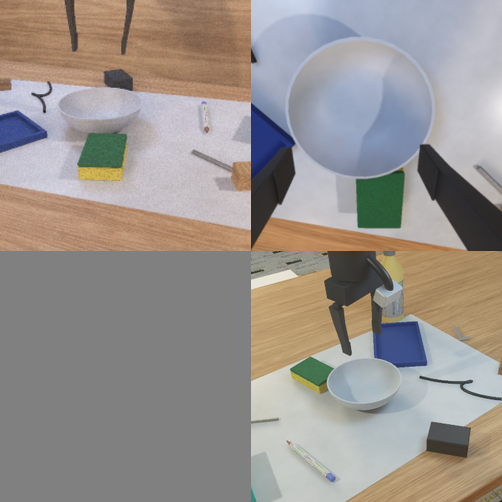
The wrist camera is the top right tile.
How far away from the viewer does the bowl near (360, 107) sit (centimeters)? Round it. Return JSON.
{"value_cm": 25}
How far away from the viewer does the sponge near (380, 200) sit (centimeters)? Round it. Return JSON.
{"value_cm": 27}
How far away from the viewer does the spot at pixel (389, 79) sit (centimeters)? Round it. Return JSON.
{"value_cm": 23}
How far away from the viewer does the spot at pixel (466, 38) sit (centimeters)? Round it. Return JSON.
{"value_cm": 23}
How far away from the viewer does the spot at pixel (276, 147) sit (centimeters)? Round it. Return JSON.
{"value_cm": 26}
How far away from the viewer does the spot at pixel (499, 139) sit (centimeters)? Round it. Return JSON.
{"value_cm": 28}
